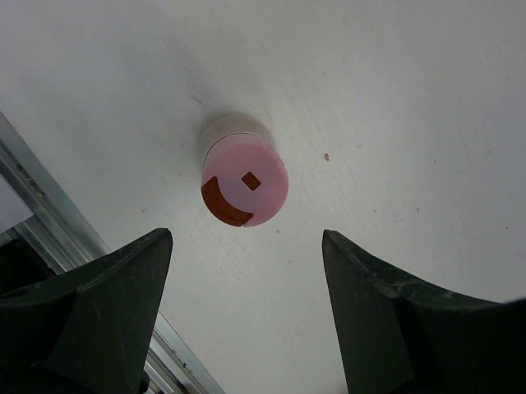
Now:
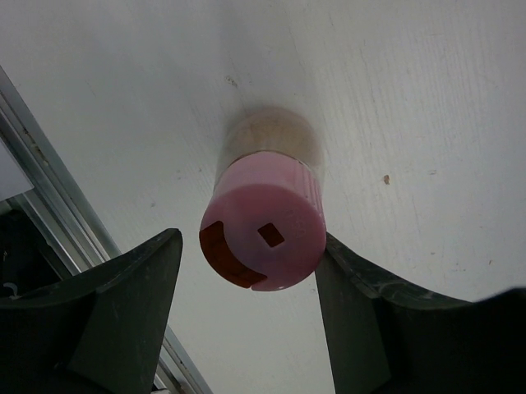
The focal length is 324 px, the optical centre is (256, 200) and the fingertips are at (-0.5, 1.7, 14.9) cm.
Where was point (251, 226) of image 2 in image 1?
[236, 176]
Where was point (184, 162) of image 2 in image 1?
[166, 169]
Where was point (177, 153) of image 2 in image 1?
[159, 163]
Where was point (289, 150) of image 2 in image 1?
[251, 132]
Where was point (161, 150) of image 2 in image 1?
[145, 162]
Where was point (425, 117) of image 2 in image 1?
[343, 105]
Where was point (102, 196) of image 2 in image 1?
[97, 213]
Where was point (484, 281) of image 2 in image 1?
[417, 225]
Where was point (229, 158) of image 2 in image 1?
[206, 150]
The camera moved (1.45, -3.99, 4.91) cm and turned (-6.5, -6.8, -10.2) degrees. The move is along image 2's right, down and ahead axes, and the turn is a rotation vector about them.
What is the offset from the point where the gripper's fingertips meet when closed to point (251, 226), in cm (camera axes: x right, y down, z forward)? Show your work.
In image 1: (236, 176)
Lens distortion: small
With the camera's turn undone = (236, 176) rotated by (6.5, 6.8, 10.2) degrees = (282, 139)
Parallax in y = 139 - 226 = -87 px
Pixels from centre = 139 - 200 = -61 px
Depth = (focal length * move down - pixels from centre * move ahead) / parallax = (324 * (-3.99) - (-61) * 4.91) / (-87) = (-1292.76 - (-299.51)) / (-87) = -993.25 / (-87) = 11.4 cm
Right of the camera = (x - centre x) * depth / focal length = (251 - 256) * 11.4 / 324 = -0.2 cm
Down from the camera = (y - centre y) * depth / focal length = (226 - 200) * 11.4 / 324 = 0.9 cm
Offset = (right, down, depth) - fingertips = (-0.2, 0.9, 11.4) - (-0.5, 1.7, 14.9) = (0.3, -0.8, -3.5) cm
Between the fingers? no
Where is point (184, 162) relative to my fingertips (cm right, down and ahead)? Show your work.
In image 1: (166, 169)
Lens distortion: small
With the camera's turn undone = (166, 169) rotated by (6.5, 6.8, 10.2) degrees = (215, 121)
Parallax in y = 121 - 162 = -41 px
Pixels from centre = 121 - 200 = -79 px
Depth = (focal length * move down - pixels from centre * move ahead) / parallax = (324 * (-3.99) - (-79) * 4.91) / (-41) = (-1292.76 - (-387.89)) / (-41) = -904.87 / (-41) = 22.1 cm
Right of the camera = (x - centre x) * depth / focal length = (184 - 256) * 22.1 / 324 = -4.9 cm
Down from the camera = (y - centre y) * depth / focal length = (162 - 200) * 22.1 / 324 = -2.6 cm
Offset = (right, down, depth) - fingertips = (-4.9, -2.6, 22.1) - (-0.5, 1.7, 14.9) = (-4.4, -4.3, 7.2) cm
Between the fingers? no
